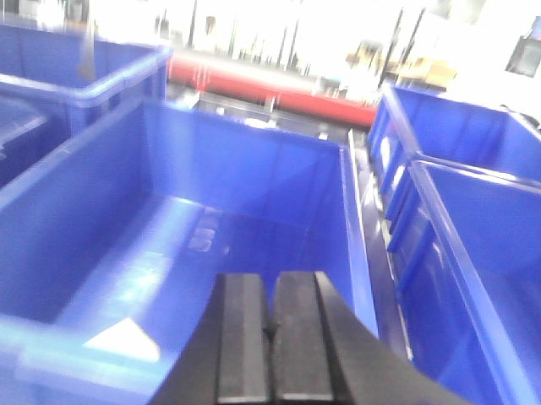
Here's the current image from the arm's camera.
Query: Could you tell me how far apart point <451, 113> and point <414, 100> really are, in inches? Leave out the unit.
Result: 4.0
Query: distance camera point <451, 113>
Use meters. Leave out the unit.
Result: 1.100
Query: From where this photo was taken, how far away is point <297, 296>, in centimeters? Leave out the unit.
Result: 10.7
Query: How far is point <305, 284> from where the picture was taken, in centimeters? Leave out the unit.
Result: 11.1
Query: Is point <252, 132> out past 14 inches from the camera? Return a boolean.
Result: true
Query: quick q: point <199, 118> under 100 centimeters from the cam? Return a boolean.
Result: true
